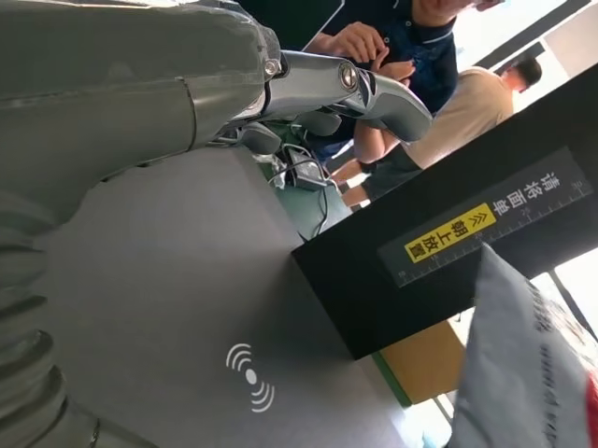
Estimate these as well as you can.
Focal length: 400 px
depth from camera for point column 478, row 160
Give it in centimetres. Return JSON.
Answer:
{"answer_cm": 39.1}
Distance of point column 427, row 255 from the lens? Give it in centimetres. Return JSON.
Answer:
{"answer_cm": 41.8}
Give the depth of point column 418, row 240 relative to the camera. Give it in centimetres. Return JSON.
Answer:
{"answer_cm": 42.1}
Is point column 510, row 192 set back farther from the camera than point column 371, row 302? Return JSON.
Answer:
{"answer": false}
